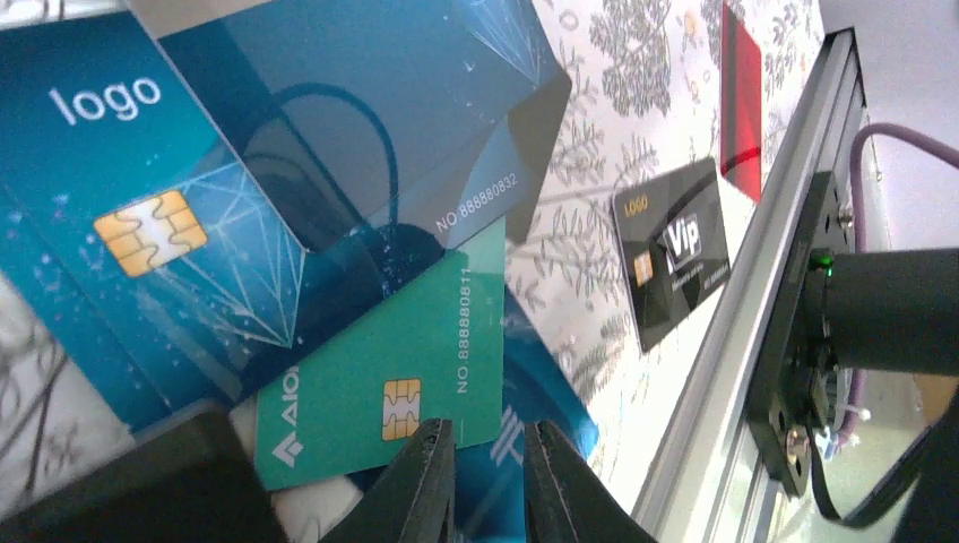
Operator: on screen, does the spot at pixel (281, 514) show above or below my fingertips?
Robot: below
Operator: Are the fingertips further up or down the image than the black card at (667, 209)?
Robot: down
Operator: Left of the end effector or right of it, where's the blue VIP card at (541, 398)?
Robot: right
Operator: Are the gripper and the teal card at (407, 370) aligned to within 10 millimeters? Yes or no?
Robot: no
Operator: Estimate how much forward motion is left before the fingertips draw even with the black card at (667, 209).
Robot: 96 millimeters
